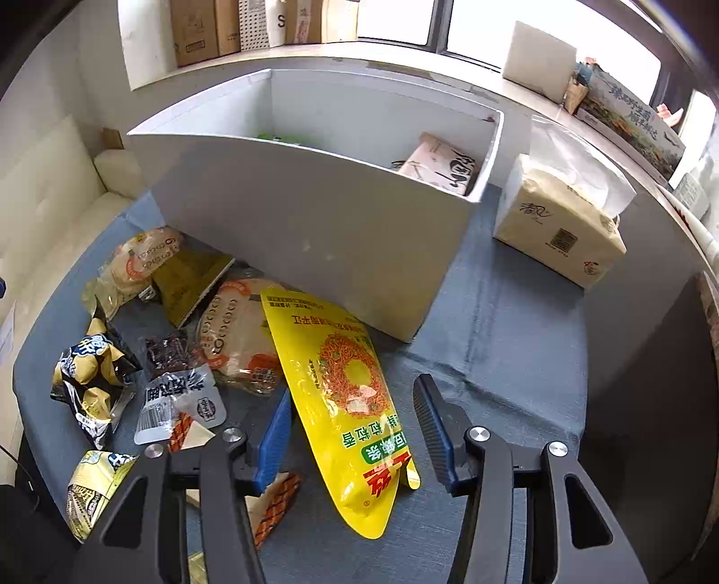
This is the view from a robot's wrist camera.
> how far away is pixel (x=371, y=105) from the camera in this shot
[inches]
9.5in
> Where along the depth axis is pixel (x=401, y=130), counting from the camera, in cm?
25.1cm
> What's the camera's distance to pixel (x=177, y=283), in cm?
17.7cm
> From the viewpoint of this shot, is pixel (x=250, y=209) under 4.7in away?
no
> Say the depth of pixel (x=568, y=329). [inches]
8.1in
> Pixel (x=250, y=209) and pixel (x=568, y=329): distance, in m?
0.283m
